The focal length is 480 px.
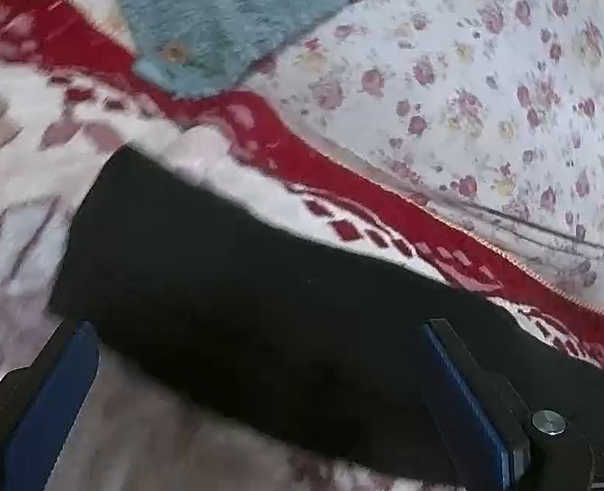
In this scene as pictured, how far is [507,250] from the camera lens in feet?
1.805

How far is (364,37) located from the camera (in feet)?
1.533

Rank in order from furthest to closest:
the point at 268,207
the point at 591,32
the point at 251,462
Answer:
the point at 591,32 → the point at 268,207 → the point at 251,462

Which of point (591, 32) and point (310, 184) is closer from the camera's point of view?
point (310, 184)

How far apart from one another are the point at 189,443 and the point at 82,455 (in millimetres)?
49

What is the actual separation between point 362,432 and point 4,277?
199 mm

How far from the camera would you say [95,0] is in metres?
0.433

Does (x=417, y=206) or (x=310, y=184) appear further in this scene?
(x=417, y=206)

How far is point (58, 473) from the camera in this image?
150 millimetres

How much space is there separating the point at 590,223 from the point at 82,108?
1.948 feet

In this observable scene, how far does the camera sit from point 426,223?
49.2 centimetres

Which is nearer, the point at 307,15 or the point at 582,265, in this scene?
the point at 307,15

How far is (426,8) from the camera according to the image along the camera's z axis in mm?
470

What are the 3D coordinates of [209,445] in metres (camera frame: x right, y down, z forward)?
(-0.040, 0.091, 0.197)

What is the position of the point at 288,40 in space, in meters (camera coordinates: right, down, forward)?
(-0.011, -0.212, 0.461)

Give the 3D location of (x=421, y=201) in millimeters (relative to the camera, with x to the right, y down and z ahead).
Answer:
(135, -48, 525)

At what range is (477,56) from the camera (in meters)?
0.488

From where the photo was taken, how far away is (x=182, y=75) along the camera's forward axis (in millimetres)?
445

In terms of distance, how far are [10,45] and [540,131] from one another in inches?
23.25

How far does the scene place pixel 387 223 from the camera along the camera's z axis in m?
0.439

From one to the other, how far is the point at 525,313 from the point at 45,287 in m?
0.433

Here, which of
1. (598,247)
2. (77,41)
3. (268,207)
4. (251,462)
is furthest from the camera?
(598,247)

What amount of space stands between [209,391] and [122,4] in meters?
0.420
